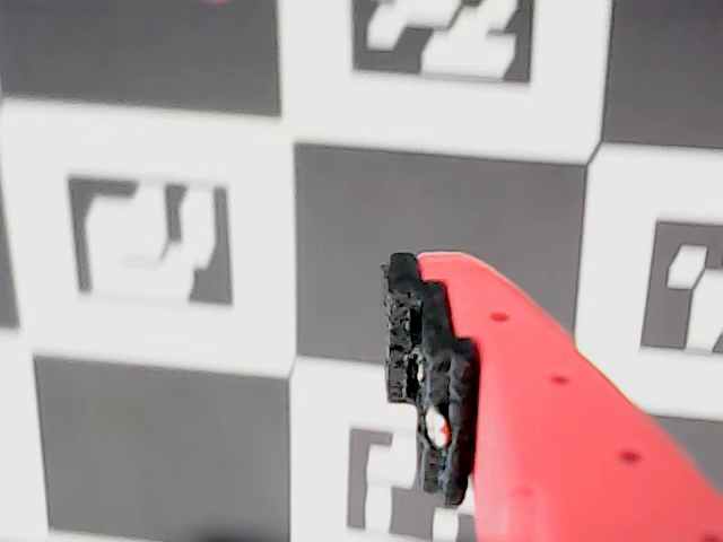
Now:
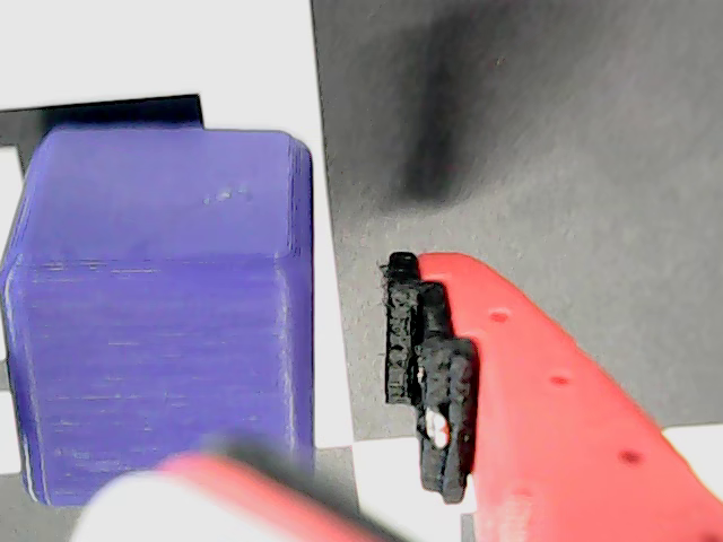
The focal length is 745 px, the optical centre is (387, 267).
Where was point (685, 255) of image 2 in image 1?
out of view
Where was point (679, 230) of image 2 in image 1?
out of view
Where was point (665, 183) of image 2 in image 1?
out of view
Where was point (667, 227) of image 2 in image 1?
out of view
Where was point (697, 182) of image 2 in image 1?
out of view
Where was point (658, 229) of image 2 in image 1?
out of view
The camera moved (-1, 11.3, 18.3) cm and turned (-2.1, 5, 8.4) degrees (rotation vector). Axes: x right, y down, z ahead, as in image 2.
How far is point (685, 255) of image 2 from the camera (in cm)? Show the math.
Match in image 1: out of view, so can't triangulate
Depth ≈ 6.8 cm
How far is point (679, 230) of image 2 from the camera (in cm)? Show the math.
Match in image 1: out of view, so can't triangulate
Depth ≈ 6.7 cm
